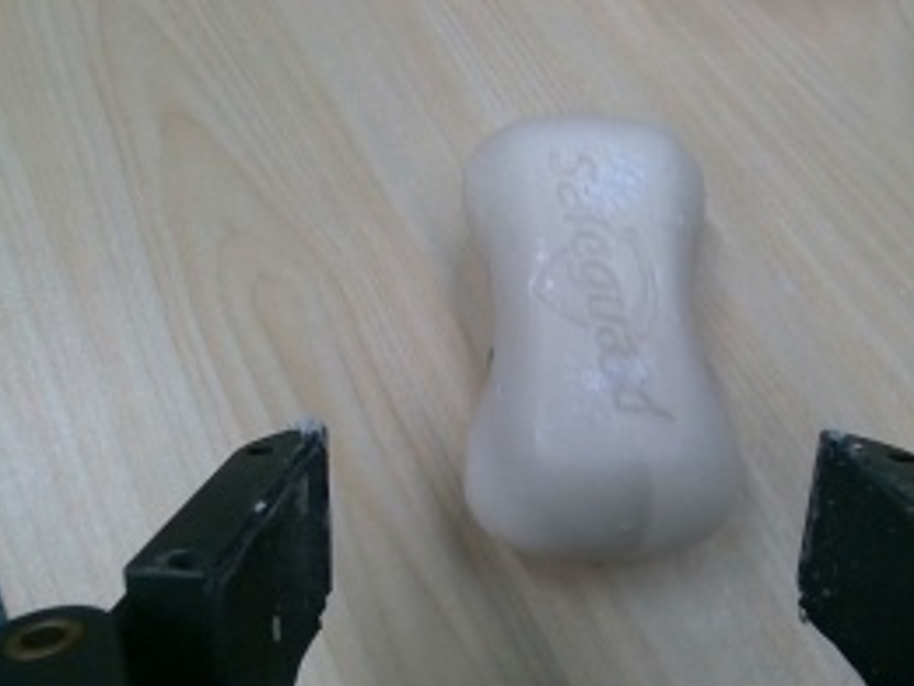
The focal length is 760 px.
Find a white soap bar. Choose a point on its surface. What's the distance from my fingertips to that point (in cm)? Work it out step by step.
Where the fingertips would meet: pixel (552, 463), depth ≈ 11.2 cm
White soap bar: pixel (604, 463), depth ≈ 13.1 cm
Forward = object depth − fingertip depth = 13.1 − 11.2 = 1.9 cm
Right of the fingertips ≈ 1.0 cm
Down from the fingertips ≈ 0.1 cm
Total distance = √(forward² + right² + down²) = √(1.9² + 1.0² + 0.1²) = 2.1 cm
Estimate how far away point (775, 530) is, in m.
0.160
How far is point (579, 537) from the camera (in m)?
0.134
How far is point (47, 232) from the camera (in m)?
0.173
